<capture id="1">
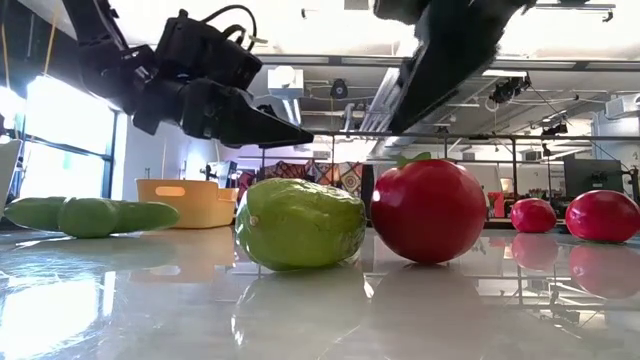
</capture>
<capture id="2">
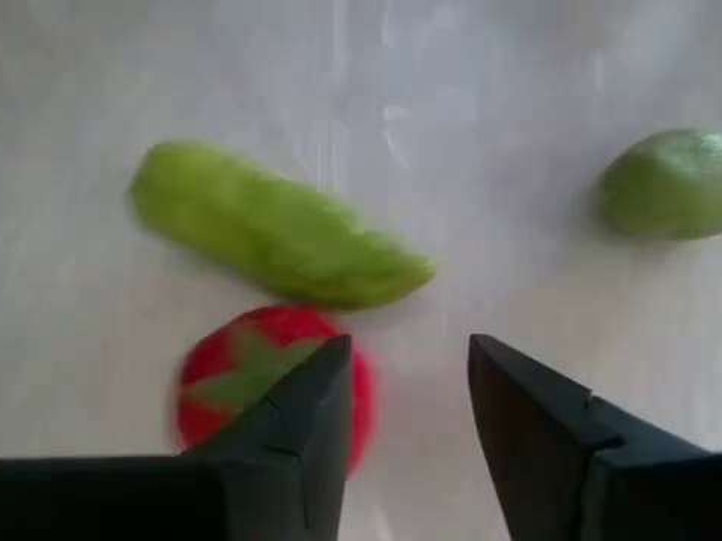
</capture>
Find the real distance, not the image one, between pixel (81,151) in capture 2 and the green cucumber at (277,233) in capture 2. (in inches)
A straight line from pixel (81,151) in capture 2 to the green cucumber at (277,233) in capture 2 would be 5.6 inches long.
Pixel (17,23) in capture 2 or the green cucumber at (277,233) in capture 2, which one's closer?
Of the green cucumber at (277,233) in capture 2 and pixel (17,23) in capture 2, the lower depth value goes to the green cucumber at (277,233) in capture 2.
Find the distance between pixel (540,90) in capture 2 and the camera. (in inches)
Along the camera's viewing axis, pixel (540,90) in capture 2 is 9.1 inches out.
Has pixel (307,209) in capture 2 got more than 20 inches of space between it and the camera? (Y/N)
N
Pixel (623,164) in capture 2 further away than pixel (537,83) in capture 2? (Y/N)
N
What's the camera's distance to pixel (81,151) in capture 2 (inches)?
Measured from the camera, pixel (81,151) in capture 2 is 10.0 inches away.
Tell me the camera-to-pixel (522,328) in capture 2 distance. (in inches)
The z-distance from the camera to pixel (522,328) in capture 2 is 8.1 inches.
